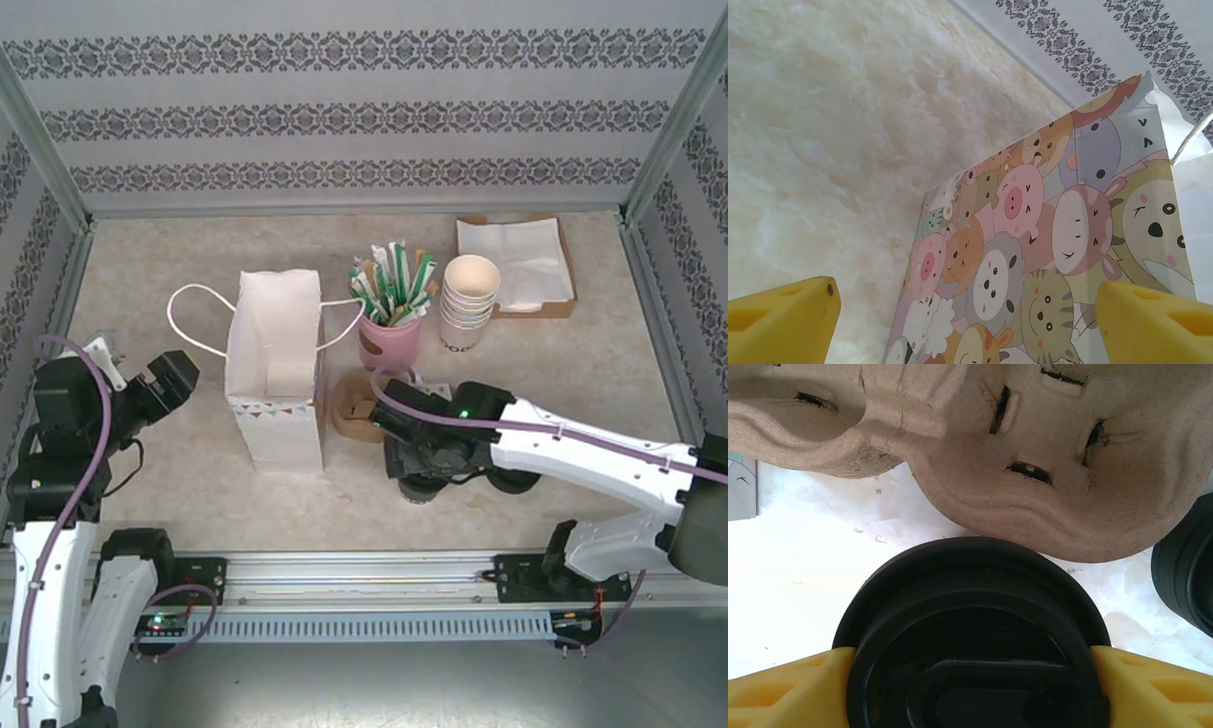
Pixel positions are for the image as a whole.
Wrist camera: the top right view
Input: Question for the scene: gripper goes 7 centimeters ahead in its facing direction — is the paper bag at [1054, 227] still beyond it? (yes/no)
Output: Yes.
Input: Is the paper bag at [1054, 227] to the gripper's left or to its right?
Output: Right.
